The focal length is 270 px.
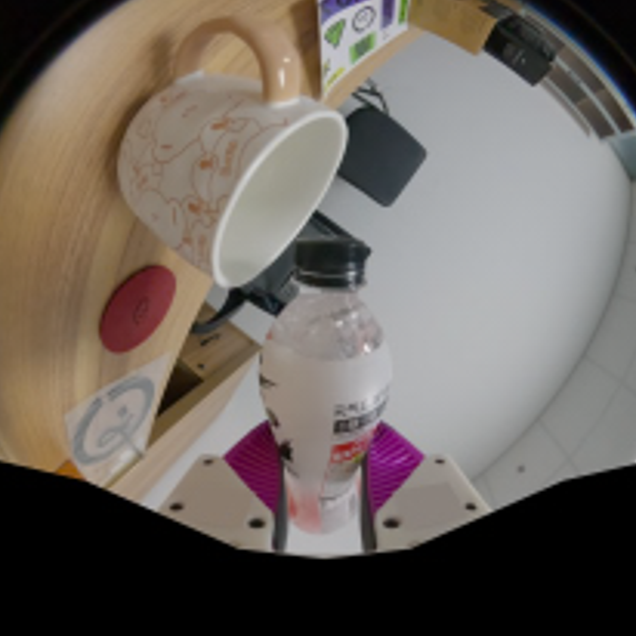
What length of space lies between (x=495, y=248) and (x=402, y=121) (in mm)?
870

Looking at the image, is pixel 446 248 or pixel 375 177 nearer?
pixel 375 177

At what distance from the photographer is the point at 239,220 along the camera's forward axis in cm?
14.5

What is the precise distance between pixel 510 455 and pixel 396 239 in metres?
1.78

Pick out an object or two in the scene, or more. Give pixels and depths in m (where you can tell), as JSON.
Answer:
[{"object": "black cap", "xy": [334, 260], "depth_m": 0.090}, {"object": "clear bottle", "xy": [322, 372]}, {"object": "red disc", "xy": [140, 310], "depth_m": 0.192}, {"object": "speckled mug", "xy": [220, 174], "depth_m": 0.067}]

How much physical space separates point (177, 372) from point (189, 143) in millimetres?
806

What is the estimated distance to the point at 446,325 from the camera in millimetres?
1358

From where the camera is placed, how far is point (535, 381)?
134.6 centimetres

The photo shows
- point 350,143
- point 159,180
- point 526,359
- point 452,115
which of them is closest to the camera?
point 159,180

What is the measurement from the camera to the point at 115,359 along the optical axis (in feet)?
0.64

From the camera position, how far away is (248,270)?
0.428 feet

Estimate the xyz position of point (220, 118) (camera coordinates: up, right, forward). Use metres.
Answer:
(0.063, -0.031, 0.064)

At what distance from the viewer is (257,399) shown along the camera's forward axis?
153.8cm

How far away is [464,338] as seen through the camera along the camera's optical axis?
1359 millimetres

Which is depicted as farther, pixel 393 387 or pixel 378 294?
pixel 393 387

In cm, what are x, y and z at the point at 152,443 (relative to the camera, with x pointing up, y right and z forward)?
(-26.1, -34.6, 43.7)

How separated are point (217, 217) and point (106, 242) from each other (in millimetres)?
109

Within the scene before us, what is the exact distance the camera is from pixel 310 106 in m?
0.07
